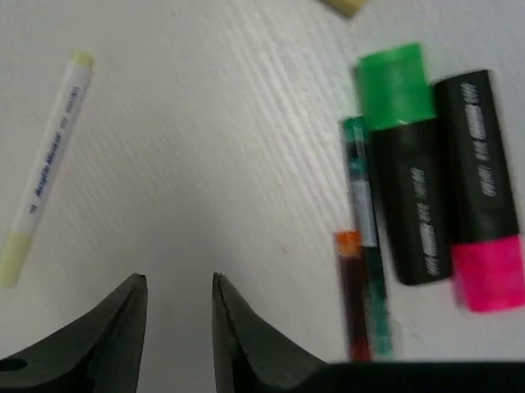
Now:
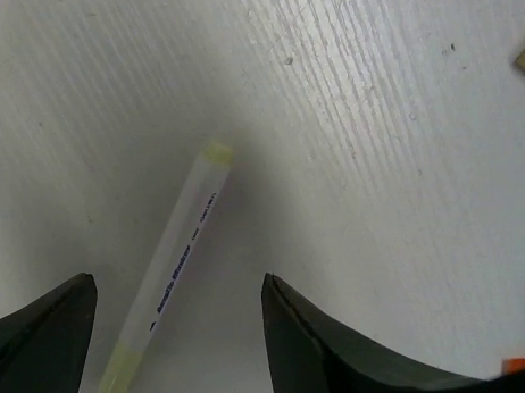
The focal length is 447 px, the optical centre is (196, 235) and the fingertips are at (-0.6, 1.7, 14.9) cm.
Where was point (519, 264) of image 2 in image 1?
[330, 142]
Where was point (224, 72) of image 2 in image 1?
[85, 0]
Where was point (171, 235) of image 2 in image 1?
[47, 129]
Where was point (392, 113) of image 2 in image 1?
[212, 24]
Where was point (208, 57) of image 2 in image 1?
out of view
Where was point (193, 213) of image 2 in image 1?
[61, 106]
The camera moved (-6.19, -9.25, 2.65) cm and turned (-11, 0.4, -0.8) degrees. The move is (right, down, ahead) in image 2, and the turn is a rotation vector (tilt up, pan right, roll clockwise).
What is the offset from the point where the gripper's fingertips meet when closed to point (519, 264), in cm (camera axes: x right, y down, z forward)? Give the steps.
Same point in image 1: (330, 142)
Lens distortion: small
With the camera's turn undone = (330, 142) rotated by (11, -0.4, 0.8) degrees = (337, 50)
Shift in y = 50 - 264 = -214 px
Pixels from centre = 50 - 235 = -185 px
Depth = (focal length * move down - pixels from centre * move ahead) / shift = (447 * (-9.25) - (-185) * 2.65) / (-214) = (-4134.75 - (-490.25)) / (-214) = -3644.5 / (-214) = 17.0 cm
Right of the camera ≈ 12.5 cm
Down from the camera ≈ 1.1 cm
From the fingertips = (right, down, depth) - fingertips = (12.5, 1.1, 17.0) - (-0.6, 1.7, 14.9) = (13.1, -0.6, 2.1) cm
Would the fingertips close on that exact spot? no
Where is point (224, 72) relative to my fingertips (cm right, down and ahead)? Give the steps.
Same point in image 1: (85, 0)
Lens distortion: small
With the camera's turn undone = (85, 0) rotated by (11, -0.4, 0.8) degrees = (71, -126)
Shift in y = -126 - 72 = -198 px
Pixels from centre = -126 - 235 = -361 px
Depth = (focal length * move down - pixels from centre * move ahead) / shift = (447 * (-9.25) - (-361) * 2.65) / (-198) = (-4134.75 - (-956.65)) / (-198) = -3178.1 / (-198) = 16.1 cm
Right of the camera = (x - centre x) * depth / focal length = (224 - 196) * 16.1 / 447 = 1.0 cm
Down from the camera = (y - centre y) * depth / focal length = (72 - 235) * 16.1 / 447 = -5.9 cm
From the fingertips = (right, down, depth) - fingertips = (1.0, -5.9, 16.1) - (-0.6, 1.7, 14.9) = (1.6, -7.6, 1.2) cm
Would the fingertips close on that exact spot? no
